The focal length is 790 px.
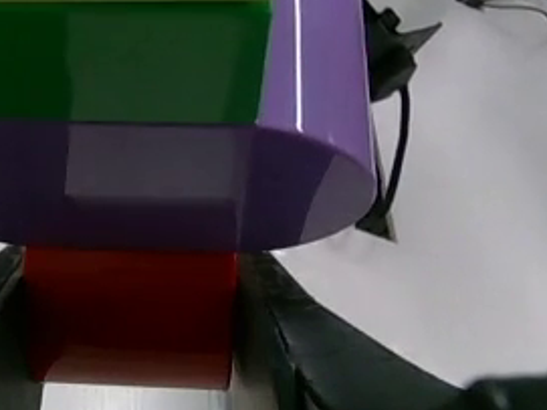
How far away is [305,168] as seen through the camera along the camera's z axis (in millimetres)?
94

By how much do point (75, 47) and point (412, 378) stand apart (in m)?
0.047

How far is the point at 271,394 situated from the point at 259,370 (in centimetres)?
1.4

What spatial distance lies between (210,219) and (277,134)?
2.4 cm

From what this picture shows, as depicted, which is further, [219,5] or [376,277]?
[376,277]

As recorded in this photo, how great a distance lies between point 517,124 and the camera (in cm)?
82.3

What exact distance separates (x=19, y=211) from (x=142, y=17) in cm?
4.6

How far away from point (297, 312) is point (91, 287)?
35mm

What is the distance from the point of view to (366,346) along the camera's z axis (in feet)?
0.306

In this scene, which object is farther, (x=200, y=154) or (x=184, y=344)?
(x=184, y=344)

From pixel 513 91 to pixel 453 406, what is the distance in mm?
859

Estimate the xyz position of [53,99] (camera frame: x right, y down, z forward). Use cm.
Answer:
(-2.3, -1.1, 8.0)

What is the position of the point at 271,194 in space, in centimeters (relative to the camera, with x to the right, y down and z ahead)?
(0.0, -0.1, 10.0)

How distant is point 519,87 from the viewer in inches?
34.04

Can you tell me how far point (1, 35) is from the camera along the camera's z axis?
0.229 ft

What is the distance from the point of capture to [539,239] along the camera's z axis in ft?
2.416

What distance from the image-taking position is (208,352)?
0.409 ft

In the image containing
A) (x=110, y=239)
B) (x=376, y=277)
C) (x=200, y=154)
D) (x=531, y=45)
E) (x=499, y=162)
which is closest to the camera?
(x=200, y=154)

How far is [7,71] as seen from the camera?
0.247ft

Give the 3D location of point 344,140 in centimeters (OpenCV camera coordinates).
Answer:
(0.8, -0.7, 9.1)

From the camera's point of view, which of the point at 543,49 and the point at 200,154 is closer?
the point at 200,154

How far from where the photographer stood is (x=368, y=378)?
82 millimetres

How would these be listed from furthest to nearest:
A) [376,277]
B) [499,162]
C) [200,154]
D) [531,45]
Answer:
[531,45] > [499,162] > [376,277] > [200,154]
